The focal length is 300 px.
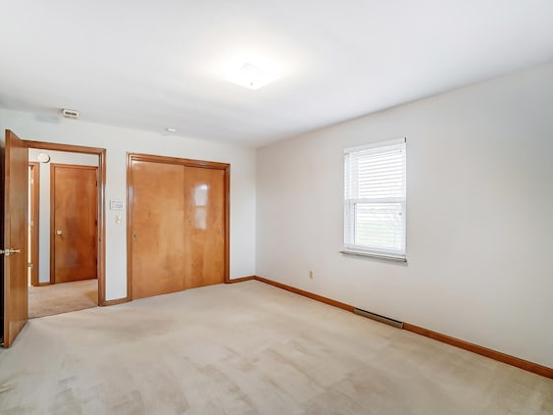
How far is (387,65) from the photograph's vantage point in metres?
2.36

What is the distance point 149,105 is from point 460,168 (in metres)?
3.27

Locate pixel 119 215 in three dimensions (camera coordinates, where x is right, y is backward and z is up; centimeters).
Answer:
(-221, -415, -11)

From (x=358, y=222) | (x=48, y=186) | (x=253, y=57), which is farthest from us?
(x=48, y=186)

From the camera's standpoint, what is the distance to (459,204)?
2.85 m

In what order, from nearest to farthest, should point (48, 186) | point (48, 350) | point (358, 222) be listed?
1. point (48, 350)
2. point (358, 222)
3. point (48, 186)

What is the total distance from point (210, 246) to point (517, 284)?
413 cm

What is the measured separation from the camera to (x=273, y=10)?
67.1 inches

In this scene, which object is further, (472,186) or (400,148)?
(400,148)

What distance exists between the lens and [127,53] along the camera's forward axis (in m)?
2.19

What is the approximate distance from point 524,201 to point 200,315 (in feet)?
11.6

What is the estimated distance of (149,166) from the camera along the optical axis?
4.44 m

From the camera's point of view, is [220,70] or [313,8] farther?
[220,70]

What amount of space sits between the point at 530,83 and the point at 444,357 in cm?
243

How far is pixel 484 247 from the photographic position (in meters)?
2.67

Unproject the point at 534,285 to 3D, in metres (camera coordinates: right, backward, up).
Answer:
(2.11, -2.41, -0.64)

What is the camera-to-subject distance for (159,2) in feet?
5.41

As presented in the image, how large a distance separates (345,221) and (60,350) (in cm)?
332

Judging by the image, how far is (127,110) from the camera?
3408mm

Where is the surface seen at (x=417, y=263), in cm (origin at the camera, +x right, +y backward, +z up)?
(150, -315, -60)

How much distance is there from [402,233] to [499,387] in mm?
1527

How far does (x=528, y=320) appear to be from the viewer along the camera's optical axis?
8.01 feet
